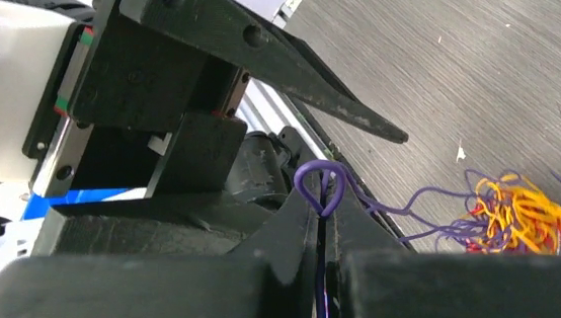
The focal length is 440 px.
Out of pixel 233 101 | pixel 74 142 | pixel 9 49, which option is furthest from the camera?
pixel 233 101

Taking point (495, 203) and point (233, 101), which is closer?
point (233, 101)

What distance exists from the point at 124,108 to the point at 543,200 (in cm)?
32.0

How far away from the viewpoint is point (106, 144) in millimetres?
179

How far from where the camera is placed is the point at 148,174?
200mm

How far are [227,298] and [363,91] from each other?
0.482 metres

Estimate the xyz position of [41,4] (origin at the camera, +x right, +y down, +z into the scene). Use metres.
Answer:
(-0.104, -0.068, 0.199)

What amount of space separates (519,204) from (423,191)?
0.331 feet

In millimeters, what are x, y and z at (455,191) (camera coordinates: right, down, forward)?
(166, 31, 402)

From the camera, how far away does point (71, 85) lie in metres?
0.150

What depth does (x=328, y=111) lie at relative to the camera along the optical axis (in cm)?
17.5

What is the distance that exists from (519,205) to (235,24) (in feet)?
0.968

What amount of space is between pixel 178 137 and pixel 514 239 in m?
0.286

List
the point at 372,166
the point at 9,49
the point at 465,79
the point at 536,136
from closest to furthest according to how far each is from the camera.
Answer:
the point at 9,49 → the point at 536,136 → the point at 465,79 → the point at 372,166

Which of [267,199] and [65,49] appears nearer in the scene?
[65,49]

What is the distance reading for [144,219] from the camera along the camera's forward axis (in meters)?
0.162

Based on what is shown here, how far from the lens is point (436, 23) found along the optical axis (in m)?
0.435

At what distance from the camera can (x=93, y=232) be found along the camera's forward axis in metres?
0.154

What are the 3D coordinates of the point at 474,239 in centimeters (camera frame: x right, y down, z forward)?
(17.4, 7.2, 37.9)

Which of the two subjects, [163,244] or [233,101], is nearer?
[163,244]

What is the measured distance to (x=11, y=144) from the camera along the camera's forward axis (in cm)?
15.2

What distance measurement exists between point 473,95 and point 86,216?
35.6cm

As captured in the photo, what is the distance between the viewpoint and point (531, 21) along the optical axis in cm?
36.4
